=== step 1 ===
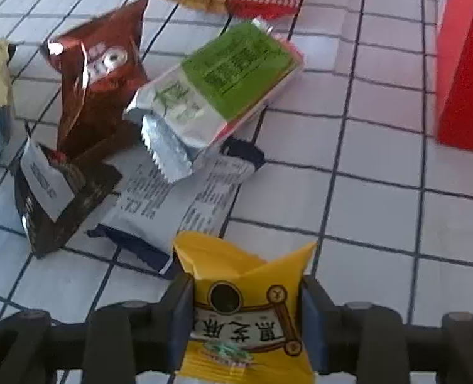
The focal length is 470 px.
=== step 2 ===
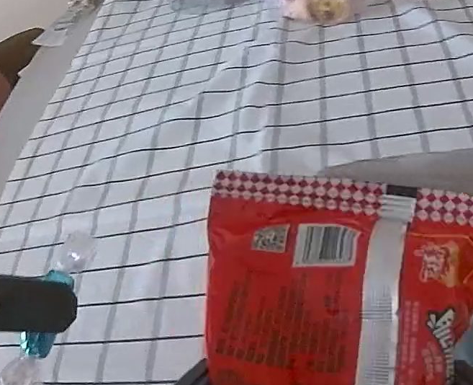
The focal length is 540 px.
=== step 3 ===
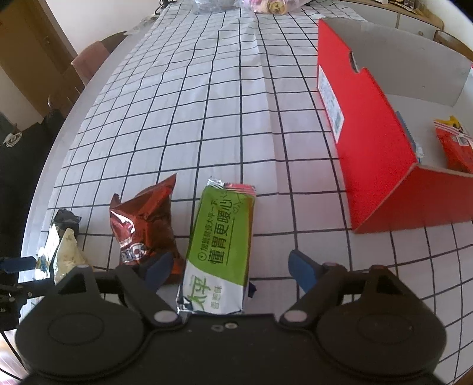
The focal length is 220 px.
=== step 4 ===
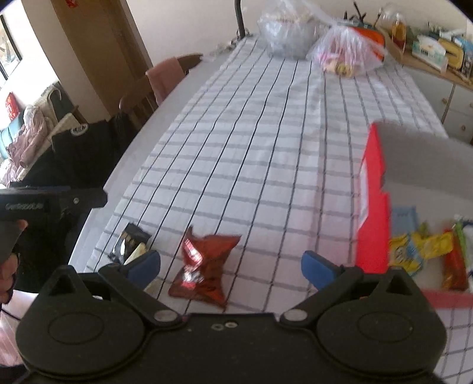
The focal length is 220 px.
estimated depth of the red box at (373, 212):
207 mm.
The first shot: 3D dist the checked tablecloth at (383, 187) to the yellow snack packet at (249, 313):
136 mm.
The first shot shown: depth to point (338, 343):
91 mm.
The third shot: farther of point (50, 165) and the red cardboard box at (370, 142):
Point (50, 165).
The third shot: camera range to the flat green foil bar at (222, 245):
156 mm.
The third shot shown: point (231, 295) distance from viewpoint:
139 mm.
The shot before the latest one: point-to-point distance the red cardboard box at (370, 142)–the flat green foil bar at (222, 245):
129 mm.
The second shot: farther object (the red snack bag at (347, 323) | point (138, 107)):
Point (138, 107).
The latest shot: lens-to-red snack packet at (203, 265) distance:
235 mm.
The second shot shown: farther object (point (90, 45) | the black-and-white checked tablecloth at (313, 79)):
Point (90, 45).
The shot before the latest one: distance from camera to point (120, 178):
251 mm.
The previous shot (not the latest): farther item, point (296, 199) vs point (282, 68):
Point (282, 68).
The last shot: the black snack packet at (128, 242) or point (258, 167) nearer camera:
The black snack packet at (128, 242).
